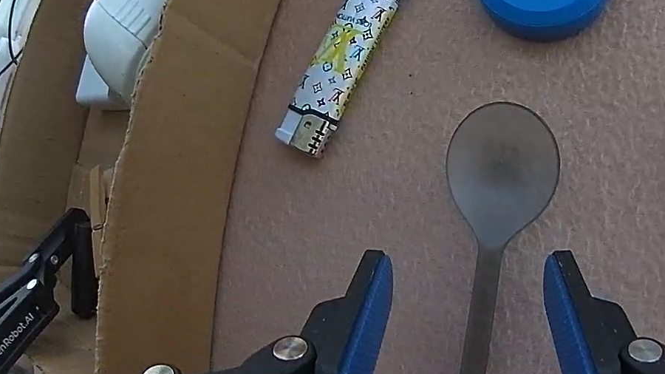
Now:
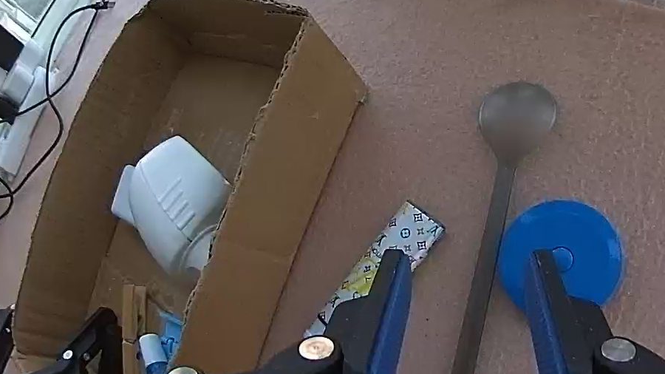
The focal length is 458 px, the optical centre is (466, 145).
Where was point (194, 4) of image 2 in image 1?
out of view
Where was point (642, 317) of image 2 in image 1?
[651, 22]
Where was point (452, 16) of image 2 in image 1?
out of view
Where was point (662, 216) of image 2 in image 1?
out of view
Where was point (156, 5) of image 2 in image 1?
out of view
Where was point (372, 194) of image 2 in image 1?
out of view
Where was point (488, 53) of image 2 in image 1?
out of view
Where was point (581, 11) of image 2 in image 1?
out of view
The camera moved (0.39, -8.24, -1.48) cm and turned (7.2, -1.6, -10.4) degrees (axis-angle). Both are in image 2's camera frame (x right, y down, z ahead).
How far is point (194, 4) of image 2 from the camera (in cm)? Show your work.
Same point in image 1: out of view, so can't triangulate
Depth ~ 22.3 cm
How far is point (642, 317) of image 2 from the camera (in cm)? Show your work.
Same point in image 1: (651, 22)
Lens distortion: too large to triangulate
Depth ~ 16.7 cm
